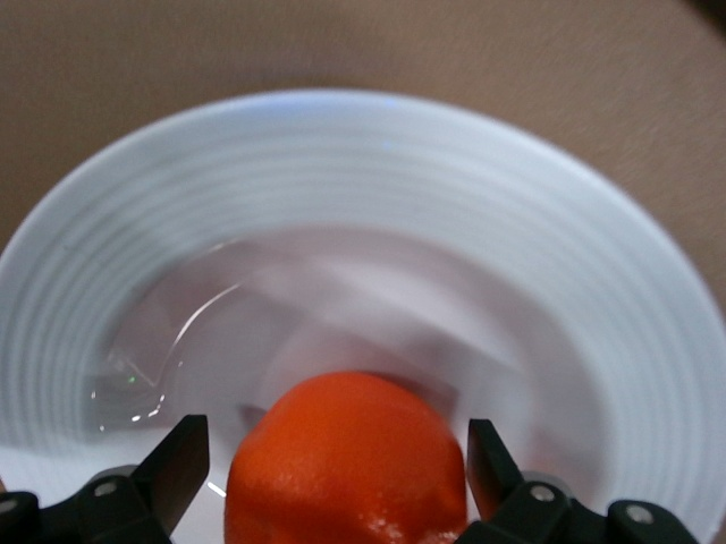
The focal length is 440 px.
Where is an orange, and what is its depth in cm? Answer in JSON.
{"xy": [352, 461], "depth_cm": 11.7}
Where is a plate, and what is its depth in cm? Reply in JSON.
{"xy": [422, 237], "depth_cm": 12.4}
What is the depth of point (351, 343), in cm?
14.3
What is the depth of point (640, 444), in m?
0.13
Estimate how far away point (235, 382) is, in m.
0.15
